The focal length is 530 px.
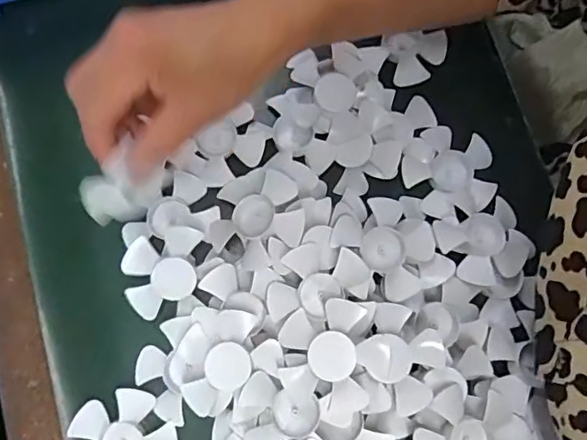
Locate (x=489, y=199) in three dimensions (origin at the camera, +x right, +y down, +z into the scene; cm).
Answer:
(15.0, -1.6, 40.6)

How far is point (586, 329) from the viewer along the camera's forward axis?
0.286 meters

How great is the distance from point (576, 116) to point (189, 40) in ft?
2.807

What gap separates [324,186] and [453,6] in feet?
0.503

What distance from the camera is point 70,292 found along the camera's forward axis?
1.282ft

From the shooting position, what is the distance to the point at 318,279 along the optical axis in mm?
363

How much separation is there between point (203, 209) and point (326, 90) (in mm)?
128

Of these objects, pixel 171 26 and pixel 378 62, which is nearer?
pixel 171 26

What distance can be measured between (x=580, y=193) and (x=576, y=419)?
12.4cm

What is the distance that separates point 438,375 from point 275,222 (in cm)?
15.1

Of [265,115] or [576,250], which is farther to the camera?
[265,115]

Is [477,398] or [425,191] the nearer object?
[477,398]

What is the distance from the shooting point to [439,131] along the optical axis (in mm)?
413

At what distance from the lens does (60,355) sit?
380mm

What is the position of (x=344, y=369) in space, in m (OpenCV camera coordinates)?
(0.033, 0.097, 0.344)

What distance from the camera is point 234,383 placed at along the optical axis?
35.6 centimetres

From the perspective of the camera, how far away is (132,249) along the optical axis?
1.223ft

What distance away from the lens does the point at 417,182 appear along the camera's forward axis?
0.400 metres

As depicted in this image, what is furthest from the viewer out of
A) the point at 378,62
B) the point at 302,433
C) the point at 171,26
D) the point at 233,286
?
the point at 378,62

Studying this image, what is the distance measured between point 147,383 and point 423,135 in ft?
0.904

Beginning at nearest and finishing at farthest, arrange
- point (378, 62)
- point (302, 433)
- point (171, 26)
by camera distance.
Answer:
point (171, 26), point (302, 433), point (378, 62)

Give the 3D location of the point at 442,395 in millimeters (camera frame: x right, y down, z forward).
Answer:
(98, 115, 348)

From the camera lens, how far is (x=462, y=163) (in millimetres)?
408
